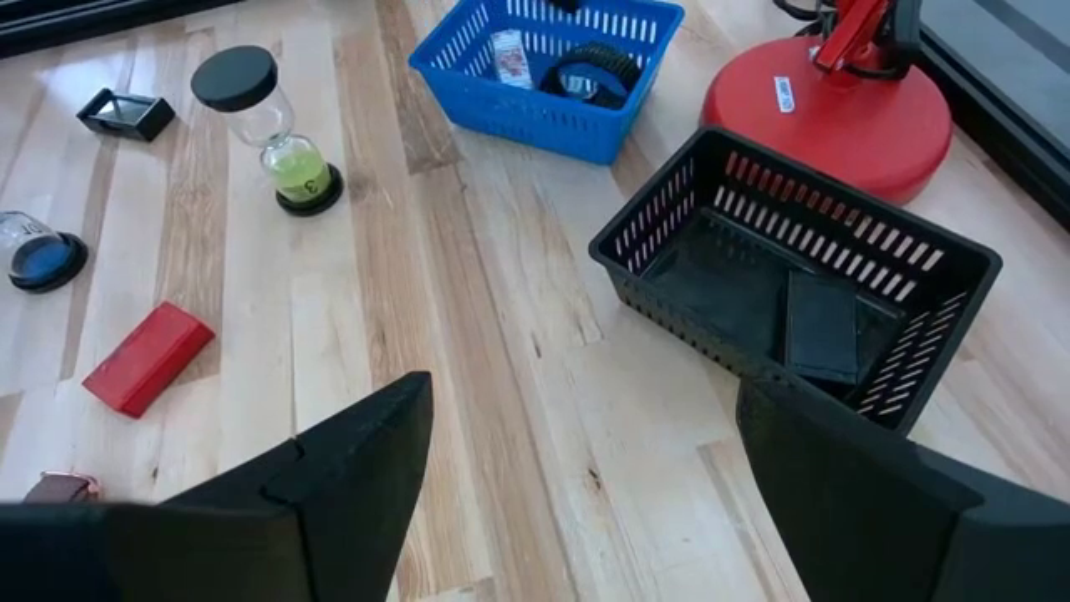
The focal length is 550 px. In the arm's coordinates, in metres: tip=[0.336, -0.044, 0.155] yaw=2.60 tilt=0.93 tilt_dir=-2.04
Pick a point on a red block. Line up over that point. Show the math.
Red block: at (127, 382)
Spot straight below the gripper: (592, 538)
Gap right in the picture ≈ -0.252 m
Gap up in the picture ≈ 0.079 m
Picture right, in the arm's axes = (cos(yaw), sin(yaw)) = (cos(2.60), sin(2.60)) = (-0.857, 0.516)
Picture up, in the arm's axes = (-sin(yaw), cos(yaw)) = (-0.516, -0.857)
Move = gap right × picture right + gap up × picture up = -0.252 × (-0.857, 0.516) + 0.079 × (-0.516, -0.857) = (0.175, -0.198) m
Goal = tip + move = (0.336, -0.044) + (0.175, -0.198) = (0.511, -0.242) m
Length of the move = √(0.175² + (-0.198)²) = 0.264 m
Lined up before moving (within 0.02 m)? 0.264 ≥ 0.02, so no
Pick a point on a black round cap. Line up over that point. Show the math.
Black round cap: at (236, 77)
Spot straight below the gripper: (592, 538)
Gap right in the picture ≈ -0.181 m
Gap up in the picture ≈ 0.218 m
Picture right, in the arm's axes = (cos(yaw), sin(yaw)) = (cos(2.60), sin(2.60)) = (-0.857, 0.516)
Picture up, in the arm's axes = (-sin(yaw), cos(yaw)) = (-0.516, -0.857)
Move = gap right × picture right + gap up × picture up = -0.181 × (-0.857, 0.516) + 0.218 × (-0.516, -0.857) = (0.043, -0.280) m
Goal = tip + move = (0.336, -0.044) + (0.043, -0.280) = (0.379, -0.324) m
Length of the move = √(0.043² + (-0.280)²) = 0.283 m
Lined up before moving (within 0.02 m)? 0.283 ≥ 0.02, so no
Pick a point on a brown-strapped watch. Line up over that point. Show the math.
Brown-strapped watch: at (64, 487)
Spot straight below the gripper: (592, 538)
Gap right in the picture ≈ -0.257 m
Gap up in the picture ≈ 0.022 m
Picture right, in the arm's axes = (cos(yaw), sin(yaw)) = (cos(2.60), sin(2.60)) = (-0.857, 0.516)
Picture up, in the arm's axes = (-sin(yaw), cos(yaw)) = (-0.516, -0.857)
Move = gap right × picture right + gap up × picture up = -0.257 × (-0.857, 0.516) + 0.022 × (-0.516, -0.857) = (0.209, -0.151) m
Goal = tip + move = (0.336, -0.044) + (0.209, -0.151) = (0.545, -0.195) m
Length of the move = √(0.209² + (-0.151)²) = 0.258 m
Lined up before moving (within 0.02 m)? 0.258 ≥ 0.02, so no
